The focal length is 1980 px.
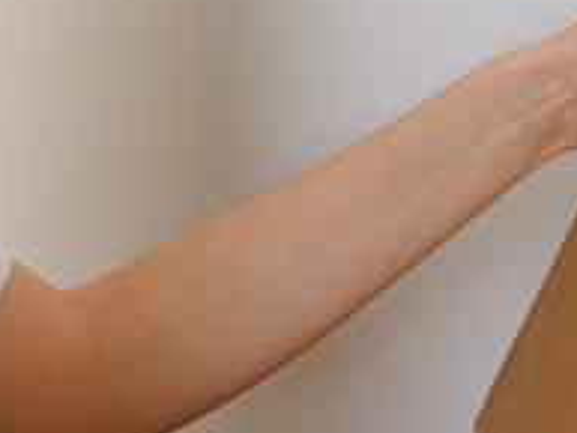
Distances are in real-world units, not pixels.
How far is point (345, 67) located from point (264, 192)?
0.09 meters

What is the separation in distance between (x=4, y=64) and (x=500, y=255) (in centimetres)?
28

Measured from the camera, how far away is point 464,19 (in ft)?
3.24

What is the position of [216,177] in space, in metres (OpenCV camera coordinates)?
(-0.04, -0.02, 1.06)

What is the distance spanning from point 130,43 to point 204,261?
0.58 feet

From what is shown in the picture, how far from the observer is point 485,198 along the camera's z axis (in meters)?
0.91

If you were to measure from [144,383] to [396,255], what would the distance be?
131mm

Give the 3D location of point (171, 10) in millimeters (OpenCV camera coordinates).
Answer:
(-60, -107, 1034)

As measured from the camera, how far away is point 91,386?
2.97 ft

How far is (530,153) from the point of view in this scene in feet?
2.95

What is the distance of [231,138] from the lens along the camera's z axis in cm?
105

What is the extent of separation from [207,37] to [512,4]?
16cm

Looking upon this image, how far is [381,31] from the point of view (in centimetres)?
101

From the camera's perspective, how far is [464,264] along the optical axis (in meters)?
1.05

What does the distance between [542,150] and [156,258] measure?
0.19 m

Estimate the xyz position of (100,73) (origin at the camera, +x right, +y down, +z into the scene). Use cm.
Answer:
(-10, -8, 106)

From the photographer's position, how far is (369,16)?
39.5 inches

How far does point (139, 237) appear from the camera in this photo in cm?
109
